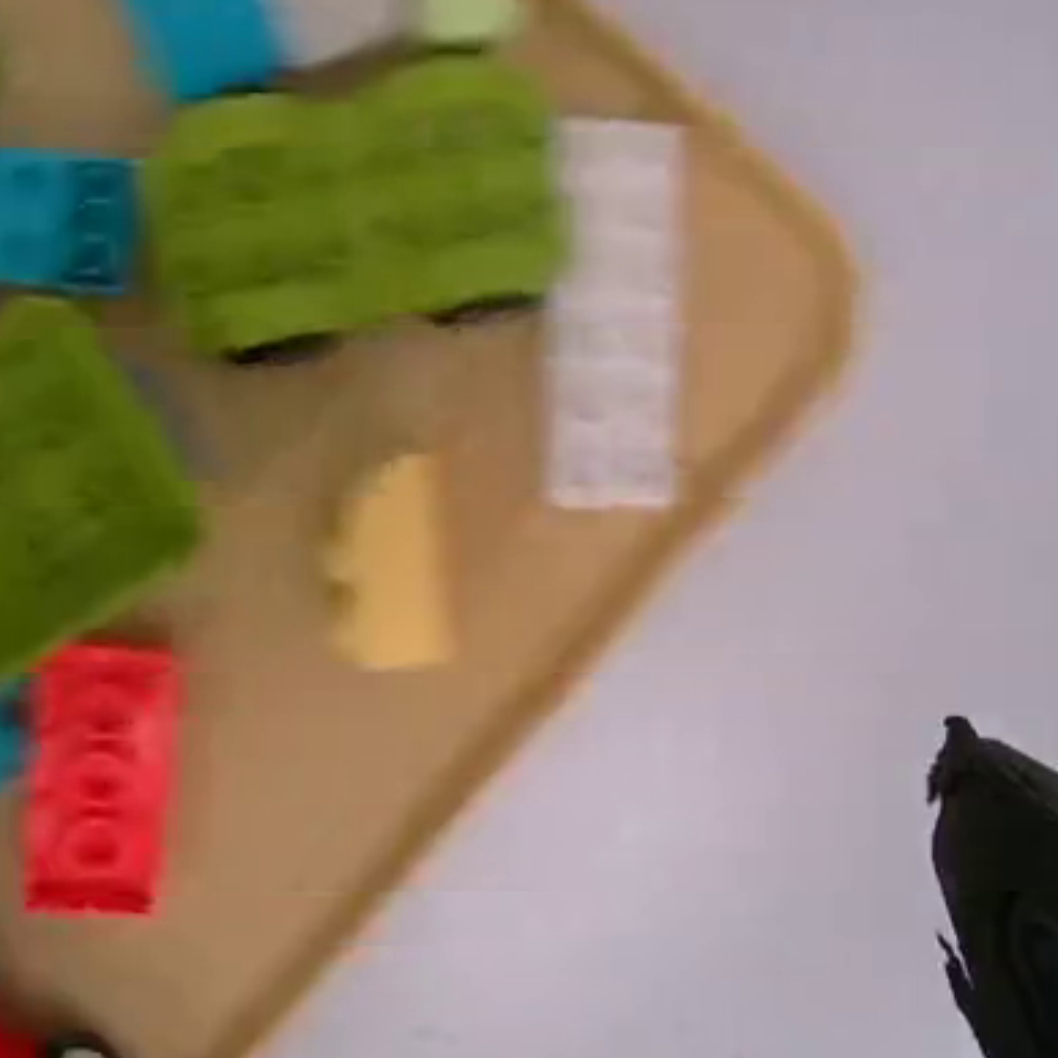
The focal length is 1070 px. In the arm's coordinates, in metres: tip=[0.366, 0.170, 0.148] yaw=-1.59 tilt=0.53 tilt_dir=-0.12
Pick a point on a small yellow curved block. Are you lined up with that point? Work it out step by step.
Small yellow curved block: pixel (395, 567)
Spot straight below the gripper: (382, 617)
Gap right in the picture ≈ 0.003 m
Gap up in the picture ≈ 0.011 m
Picture right, in the arm's axes = (cos(yaw), sin(yaw)) = (cos(-1.59), sin(-1.59)) = (-0.019, -1.000)
Picture up, in the arm's axes = (-sin(yaw), cos(yaw)) = (1.000, -0.019)
Move = gap right * picture right + gap up * picture up = 0.003 * (-0.019, -1.000) + 0.011 * (1.000, -0.019) = (0.011, -0.003) m
Target = tip + move = (0.366, 0.170) + (0.011, -0.003) = (0.377, 0.167) m
Length of the move = sqrt(0.011^2 + (-0.003)^2) = 0.011 m
Lined up (within 0.02 m)? 0.011 < 0.02, so yes
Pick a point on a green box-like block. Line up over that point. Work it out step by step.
Green box-like block: pixel (9, 493)
Spot straight below the gripper: (382, 617)
Gap right in the picture ≈ -0.084 m
Gap up in the picture ≈ 0.028 m
Picture right, in the arm's axes = (cos(yaw), sin(yaw)) = (cos(-1.59), sin(-1.59)) = (-0.019, -1.000)
Picture up, in the arm's axes = (-sin(yaw), cos(yaw)) = (1.000, -0.019)
Move = gap right * picture right + gap up * picture up = -0.084 * (-0.019, -1.000) + 0.028 * (1.000, -0.019) = (0.030, 0.083) m
Target = tip + move = (0.366, 0.170) + (0.030, 0.083) = (0.396, 0.253) m
Length of the move = sqrt(0.030^2 + 0.083^2) = 0.088 m
Lined up already (within 0.02 m)? 0.088 >= 0.02, so no
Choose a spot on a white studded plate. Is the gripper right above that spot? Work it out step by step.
White studded plate: pixel (613, 318)
Spot straight below the gripper: (382, 617)
Gap right in the picture ≈ 0.059 m
Gap up in the picture ≈ 0.070 m
Picture right, in the arm's axes = (cos(yaw), sin(yaw)) = (cos(-1.59), sin(-1.59)) = (-0.019, -1.000)
Picture up, in the arm's axes = (-sin(yaw), cos(yaw)) = (1.000, -0.019)
Move = gap right * picture right + gap up * picture up = 0.059 * (-0.019, -1.000) + 0.070 * (1.000, -0.019) = (0.069, -0.060) m
Target = tip + move = (0.366, 0.170) + (0.069, -0.060) = (0.435, 0.110) m
Length of the move = sqrt(0.069^2 + (-0.060)^2) = 0.091 m
Lined up (within 0.02 m)? 0.091 >= 0.02, so no
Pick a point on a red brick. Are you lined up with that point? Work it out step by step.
Red brick: pixel (99, 775)
Spot straight below the gripper: (382, 617)
Gap right in the picture ≈ -0.067 m
Gap up in the picture ≈ -0.039 m
Picture right, in the arm's axes = (cos(yaw), sin(yaw)) = (cos(-1.59), sin(-1.59)) = (-0.019, -1.000)
Picture up, in the arm's axes = (-sin(yaw), cos(yaw)) = (1.000, -0.019)
Move = gap right * picture right + gap up * picture up = -0.067 * (-0.019, -1.000) + (-0.039) * (1.000, -0.019) = (-0.038, 0.068) m
Target = tip + move = (0.366, 0.170) + (-0.038, 0.068) = (0.328, 0.238) m
Length of the move = sqrt((-0.038)^2 + 0.068^2) = 0.078 m
Lined up (within 0.02 m)? 0.078 >= 0.02, so no
